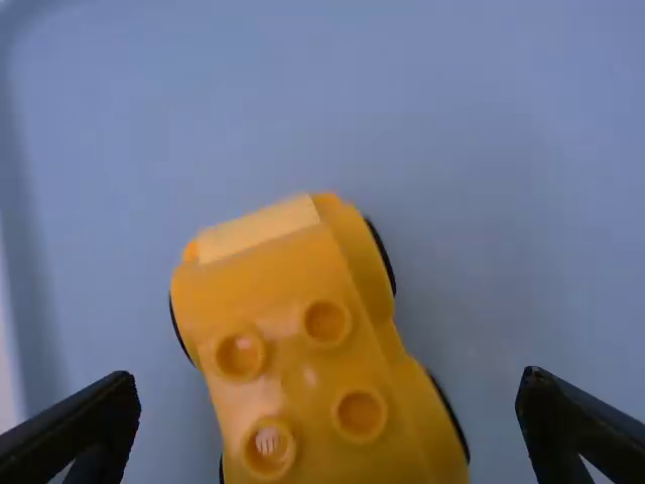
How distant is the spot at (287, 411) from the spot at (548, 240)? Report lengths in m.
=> About 0.109 m
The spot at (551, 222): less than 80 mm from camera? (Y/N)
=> N
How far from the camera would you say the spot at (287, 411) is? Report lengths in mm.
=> About 77 mm
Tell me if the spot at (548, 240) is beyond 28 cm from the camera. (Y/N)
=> N
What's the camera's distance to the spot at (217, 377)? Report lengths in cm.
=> About 7.8 cm
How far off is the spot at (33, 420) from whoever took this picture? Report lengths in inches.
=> About 2.7 in
